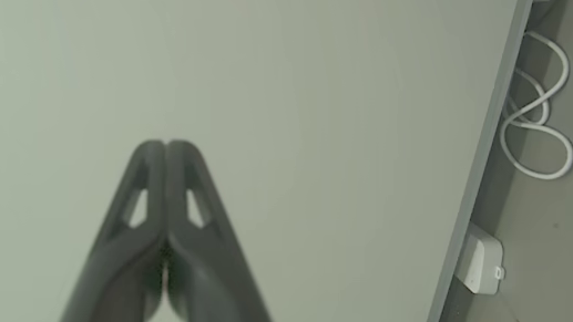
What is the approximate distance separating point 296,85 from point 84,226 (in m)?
0.40

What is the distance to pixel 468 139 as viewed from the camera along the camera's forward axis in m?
0.86

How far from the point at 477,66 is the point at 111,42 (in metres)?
0.50

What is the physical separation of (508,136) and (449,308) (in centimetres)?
37.9

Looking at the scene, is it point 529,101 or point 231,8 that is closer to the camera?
point 231,8

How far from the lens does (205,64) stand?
73.2 centimetres

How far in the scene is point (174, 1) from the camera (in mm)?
682

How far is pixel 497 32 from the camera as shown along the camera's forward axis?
0.79 metres

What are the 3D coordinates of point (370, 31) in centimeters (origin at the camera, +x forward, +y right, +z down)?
(75.3, 10.9, -17.5)

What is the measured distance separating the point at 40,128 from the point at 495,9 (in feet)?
2.12

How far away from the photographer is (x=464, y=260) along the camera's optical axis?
999mm

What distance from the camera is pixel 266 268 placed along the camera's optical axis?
0.93 metres

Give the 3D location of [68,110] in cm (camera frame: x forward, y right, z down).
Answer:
(72.7, -30.9, -7.2)

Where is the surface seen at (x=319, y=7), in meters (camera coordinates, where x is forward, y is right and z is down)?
(0.722, 0.042, -0.203)

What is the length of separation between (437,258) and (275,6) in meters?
0.51

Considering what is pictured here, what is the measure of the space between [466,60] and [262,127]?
292 millimetres

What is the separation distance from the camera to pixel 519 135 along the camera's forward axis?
2.980 feet

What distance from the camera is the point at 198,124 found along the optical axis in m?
0.77

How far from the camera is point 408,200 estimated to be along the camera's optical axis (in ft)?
2.96
